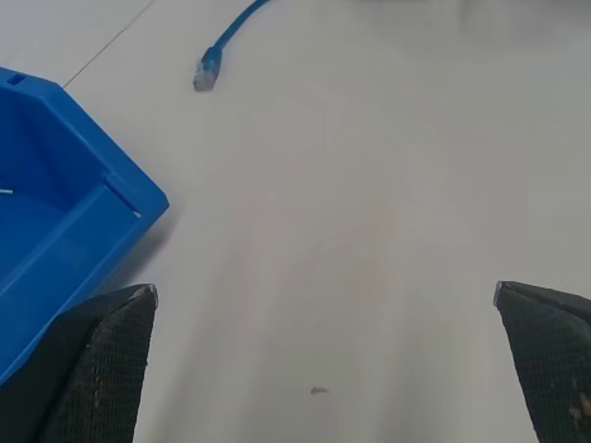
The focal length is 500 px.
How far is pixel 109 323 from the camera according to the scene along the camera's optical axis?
0.076 m

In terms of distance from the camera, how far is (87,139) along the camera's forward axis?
20.1cm

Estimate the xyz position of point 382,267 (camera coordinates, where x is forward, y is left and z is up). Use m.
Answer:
(0.225, -0.039, -0.021)

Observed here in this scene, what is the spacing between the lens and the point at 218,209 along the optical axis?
252 millimetres

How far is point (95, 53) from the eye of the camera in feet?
1.136

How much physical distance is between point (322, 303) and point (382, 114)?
12.8 centimetres

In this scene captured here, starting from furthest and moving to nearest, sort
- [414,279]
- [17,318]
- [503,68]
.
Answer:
[503,68] → [414,279] → [17,318]

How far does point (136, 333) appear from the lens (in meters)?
0.088

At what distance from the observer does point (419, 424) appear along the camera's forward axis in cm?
18.1

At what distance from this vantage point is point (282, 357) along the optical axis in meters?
0.201

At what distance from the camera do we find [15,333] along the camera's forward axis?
0.171 meters

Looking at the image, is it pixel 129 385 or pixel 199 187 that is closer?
pixel 129 385

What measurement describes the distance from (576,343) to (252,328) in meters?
0.151

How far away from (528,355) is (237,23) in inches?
12.72

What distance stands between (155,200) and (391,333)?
0.115m

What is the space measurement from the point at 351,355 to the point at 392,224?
7.0cm

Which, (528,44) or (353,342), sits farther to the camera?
(528,44)

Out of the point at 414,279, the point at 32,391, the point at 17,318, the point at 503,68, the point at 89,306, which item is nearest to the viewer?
the point at 32,391

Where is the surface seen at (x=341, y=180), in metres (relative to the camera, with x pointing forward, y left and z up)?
(0.260, -0.023, 0.021)

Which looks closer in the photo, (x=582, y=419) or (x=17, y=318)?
(x=582, y=419)

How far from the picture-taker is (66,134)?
0.662ft

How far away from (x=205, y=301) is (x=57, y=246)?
0.066 meters

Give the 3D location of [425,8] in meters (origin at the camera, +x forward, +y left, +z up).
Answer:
(0.358, -0.091, 0.148)
